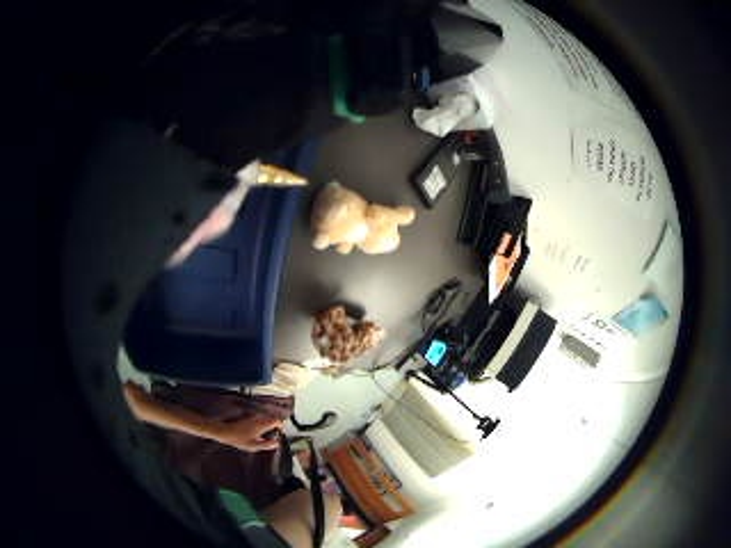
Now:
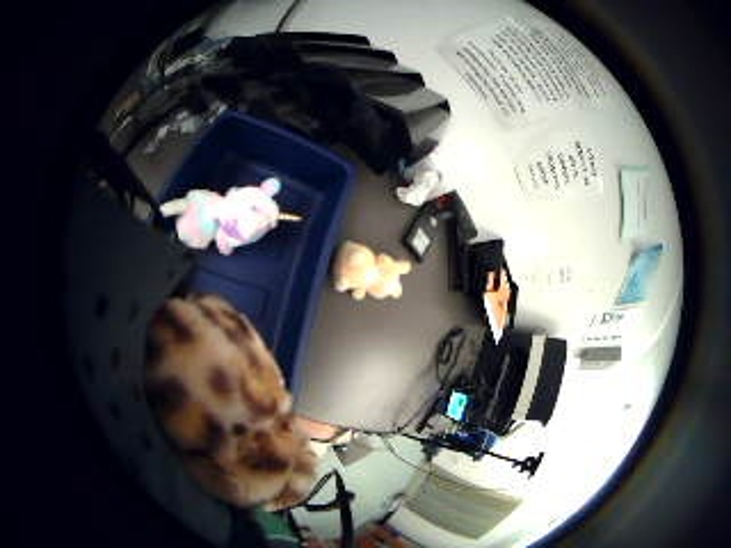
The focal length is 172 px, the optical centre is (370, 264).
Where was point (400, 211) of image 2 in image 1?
[416, 139]
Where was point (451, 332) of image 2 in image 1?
[446, 285]
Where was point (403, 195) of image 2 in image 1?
[421, 118]
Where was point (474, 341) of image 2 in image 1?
[468, 294]
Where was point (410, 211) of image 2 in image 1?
[428, 140]
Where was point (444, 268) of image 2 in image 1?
[456, 216]
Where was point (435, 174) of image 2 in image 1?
[470, 100]
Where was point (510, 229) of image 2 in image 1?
[542, 194]
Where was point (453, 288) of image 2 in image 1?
[461, 240]
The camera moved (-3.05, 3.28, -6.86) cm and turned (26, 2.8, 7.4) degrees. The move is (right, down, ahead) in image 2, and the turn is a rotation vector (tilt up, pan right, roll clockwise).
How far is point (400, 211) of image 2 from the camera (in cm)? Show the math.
Match in image 1: (416, 139)
Lens distortion: too large to triangulate
Estimated depth ≈ 43.9 cm
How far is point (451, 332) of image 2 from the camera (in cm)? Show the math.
Match in image 1: (446, 285)
Lens distortion: too large to triangulate
Estimated depth ≈ 53.1 cm
